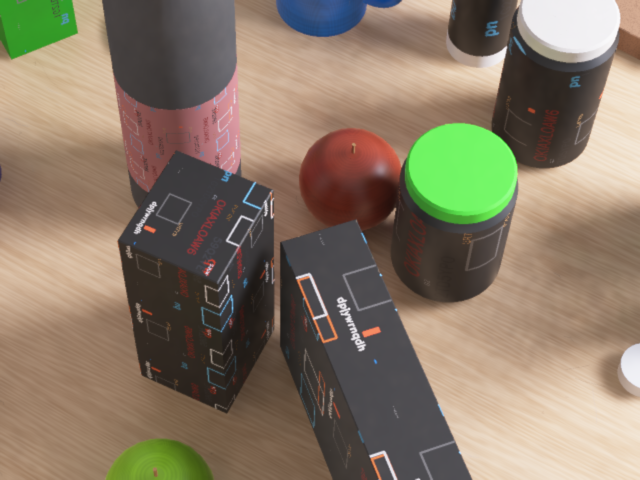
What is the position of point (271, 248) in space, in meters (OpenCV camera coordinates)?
(-0.033, 0.006, 1.005)

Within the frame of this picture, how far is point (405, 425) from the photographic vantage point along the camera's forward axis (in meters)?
0.91

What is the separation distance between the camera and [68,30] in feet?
4.08

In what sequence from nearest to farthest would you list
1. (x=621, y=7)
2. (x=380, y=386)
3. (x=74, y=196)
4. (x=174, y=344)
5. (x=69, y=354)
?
(x=380, y=386)
(x=174, y=344)
(x=69, y=354)
(x=74, y=196)
(x=621, y=7)

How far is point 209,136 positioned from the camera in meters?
1.06

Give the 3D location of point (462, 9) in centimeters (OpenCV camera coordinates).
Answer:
(11.5, -18.6, 119.6)

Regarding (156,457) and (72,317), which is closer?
(156,457)

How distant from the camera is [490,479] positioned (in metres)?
1.05

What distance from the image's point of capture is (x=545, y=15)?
108.2 cm

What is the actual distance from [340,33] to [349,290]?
14.47 inches

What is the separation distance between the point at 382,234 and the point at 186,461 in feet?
0.88

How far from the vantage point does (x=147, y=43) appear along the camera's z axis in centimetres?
96.4

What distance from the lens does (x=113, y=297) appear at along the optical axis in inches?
44.15

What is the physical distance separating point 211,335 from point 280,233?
0.20 m

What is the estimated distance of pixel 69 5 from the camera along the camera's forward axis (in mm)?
1222

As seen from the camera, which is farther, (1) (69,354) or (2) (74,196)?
(2) (74,196)

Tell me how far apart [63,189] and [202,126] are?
0.18 metres
